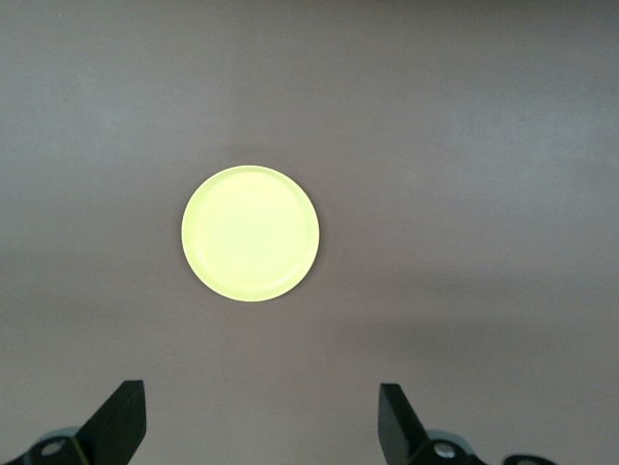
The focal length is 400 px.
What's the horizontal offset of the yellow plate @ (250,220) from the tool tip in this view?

1.7 inches left.

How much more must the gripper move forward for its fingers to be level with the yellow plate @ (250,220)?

~15.3 inches.

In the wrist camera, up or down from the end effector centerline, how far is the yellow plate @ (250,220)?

2.1 inches up.

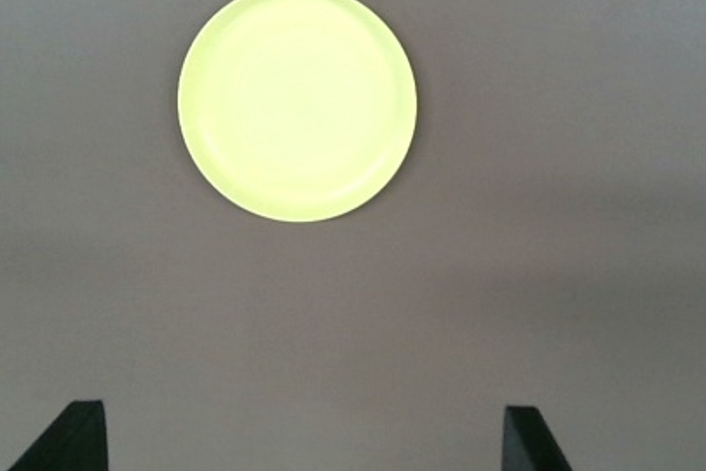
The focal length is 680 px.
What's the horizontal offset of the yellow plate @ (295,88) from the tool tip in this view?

1.3 inches left.

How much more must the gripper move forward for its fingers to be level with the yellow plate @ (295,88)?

~14.9 inches.

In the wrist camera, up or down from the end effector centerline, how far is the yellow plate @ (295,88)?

3.4 inches up.

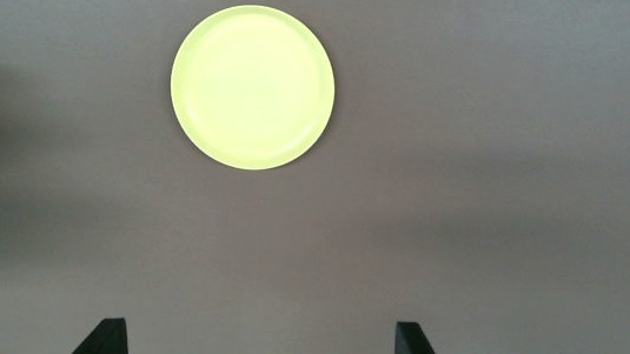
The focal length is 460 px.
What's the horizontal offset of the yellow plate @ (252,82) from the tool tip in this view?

1.4 inches left.

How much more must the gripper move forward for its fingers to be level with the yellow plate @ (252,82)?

~14.7 inches.

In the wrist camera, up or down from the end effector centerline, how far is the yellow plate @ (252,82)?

4.5 inches up.

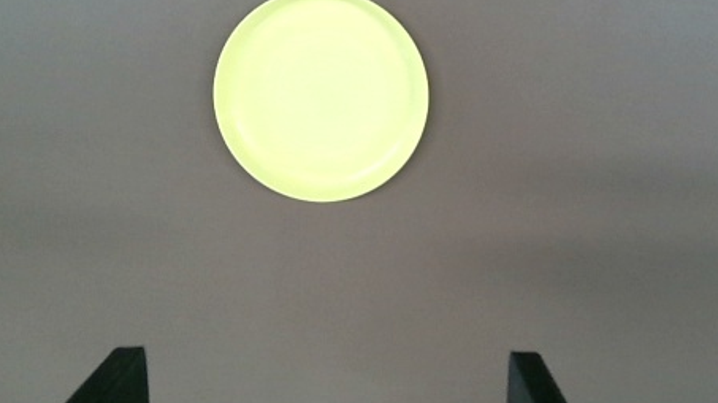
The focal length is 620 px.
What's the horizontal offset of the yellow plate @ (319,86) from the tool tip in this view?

1.3 inches left.

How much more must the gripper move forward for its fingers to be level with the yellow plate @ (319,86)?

~15.0 inches.

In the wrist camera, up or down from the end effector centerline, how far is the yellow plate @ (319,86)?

2.6 inches up.

